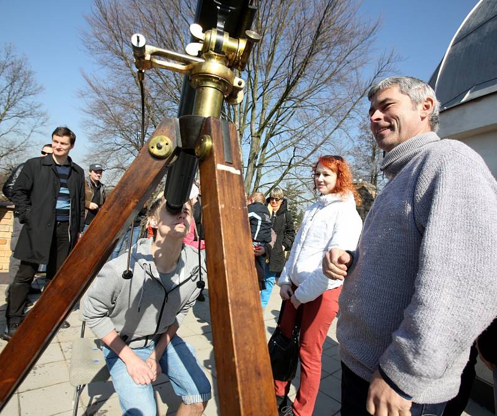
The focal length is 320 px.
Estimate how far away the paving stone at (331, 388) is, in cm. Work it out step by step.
Endpoints: (338, 373), (338, 403)
Real size ≈ 28.0 cm
Size in pixels = 403 - 373 = 30 px
Depth = focal length * real size / size in pixels = 320 * 28.0 / 30 = 298.7 cm
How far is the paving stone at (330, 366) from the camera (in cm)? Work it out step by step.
Endpoints: (322, 365), (340, 365)
Real size ≈ 20.1 cm
Size in pixels = 340 - 322 = 18 px
Depth = focal length * real size / size in pixels = 320 * 20.1 / 18 = 357.3 cm
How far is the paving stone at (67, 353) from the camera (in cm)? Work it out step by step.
Endpoints: (64, 341), (68, 364)
Real size ≈ 23.1 cm
Size in pixels = sqrt((68 - 64)^2 + (364 - 341)^2) = 23 px
Depth = focal length * real size / size in pixels = 320 * 23.1 / 23 = 321.4 cm
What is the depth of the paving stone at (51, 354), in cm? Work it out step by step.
Endpoints: (38, 359), (62, 359)
Real size ≈ 22.9 cm
Size in pixels = 62 - 38 = 24 px
Depth = focal length * real size / size in pixels = 320 * 22.9 / 24 = 305.3 cm
